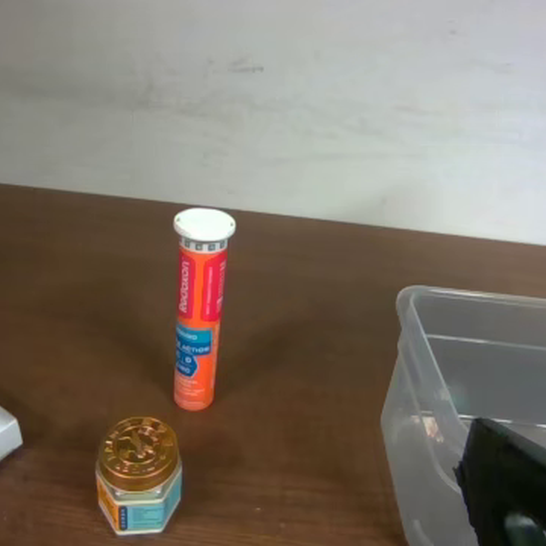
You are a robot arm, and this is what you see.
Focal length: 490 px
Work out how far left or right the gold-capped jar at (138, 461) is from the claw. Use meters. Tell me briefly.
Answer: About 0.043 m to the left.
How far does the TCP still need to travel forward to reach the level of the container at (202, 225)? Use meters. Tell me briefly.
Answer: 0.190 m in the pointing direction.
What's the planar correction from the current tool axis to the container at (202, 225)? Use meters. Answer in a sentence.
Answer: The alignment correction needed for the container at (202, 225) in the gripper's own frame is 0.015 m to the left and 0.025 m down.
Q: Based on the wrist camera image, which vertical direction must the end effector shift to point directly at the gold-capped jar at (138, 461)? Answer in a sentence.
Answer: Shift down, then it points at the gold-capped jar at (138, 461).
